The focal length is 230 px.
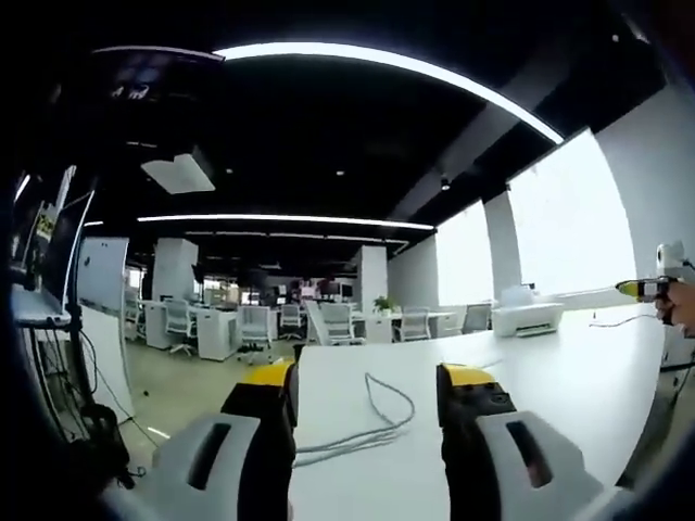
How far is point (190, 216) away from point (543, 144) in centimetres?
610.5

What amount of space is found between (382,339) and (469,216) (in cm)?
272.5

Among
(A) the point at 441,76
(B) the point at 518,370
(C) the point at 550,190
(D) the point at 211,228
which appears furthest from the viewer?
(D) the point at 211,228

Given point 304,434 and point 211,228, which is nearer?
point 304,434

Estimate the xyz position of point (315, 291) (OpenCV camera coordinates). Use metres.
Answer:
(-1.196, 0.783, 5.537)

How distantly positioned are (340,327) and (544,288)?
2865mm

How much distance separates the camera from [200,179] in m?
2.383

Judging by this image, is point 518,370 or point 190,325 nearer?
point 518,370

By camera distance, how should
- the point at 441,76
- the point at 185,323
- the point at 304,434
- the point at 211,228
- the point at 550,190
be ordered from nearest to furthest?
the point at 304,434
the point at 441,76
the point at 550,190
the point at 185,323
the point at 211,228

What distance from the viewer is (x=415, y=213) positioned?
180.24 inches

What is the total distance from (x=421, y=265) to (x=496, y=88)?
4630 millimetres

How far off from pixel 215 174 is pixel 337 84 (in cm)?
233.3

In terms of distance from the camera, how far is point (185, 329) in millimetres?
2472

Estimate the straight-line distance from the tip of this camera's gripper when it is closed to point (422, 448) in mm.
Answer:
257

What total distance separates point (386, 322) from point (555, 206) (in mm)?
2902

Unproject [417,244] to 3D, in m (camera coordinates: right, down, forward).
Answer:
(1.420, -0.397, 5.925)

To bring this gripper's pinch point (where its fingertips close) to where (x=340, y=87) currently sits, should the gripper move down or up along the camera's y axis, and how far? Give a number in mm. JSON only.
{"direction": "up", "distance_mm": 1693}

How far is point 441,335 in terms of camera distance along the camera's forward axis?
3.313 m

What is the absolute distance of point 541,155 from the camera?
212.1 cm

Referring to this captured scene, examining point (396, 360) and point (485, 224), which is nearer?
point (396, 360)

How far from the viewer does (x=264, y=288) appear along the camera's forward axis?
158.41 inches

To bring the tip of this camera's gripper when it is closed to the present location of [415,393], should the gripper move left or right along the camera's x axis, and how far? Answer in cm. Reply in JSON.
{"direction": "right", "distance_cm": 12.2}

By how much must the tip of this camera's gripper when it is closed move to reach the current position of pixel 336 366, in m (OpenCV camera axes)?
(-0.092, 0.312, 0.589)

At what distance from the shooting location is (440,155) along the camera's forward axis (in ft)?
8.686

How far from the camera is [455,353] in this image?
827 mm

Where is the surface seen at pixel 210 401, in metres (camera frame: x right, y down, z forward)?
(-1.384, 1.273, 1.406)

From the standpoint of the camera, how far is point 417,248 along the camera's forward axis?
5.914 m
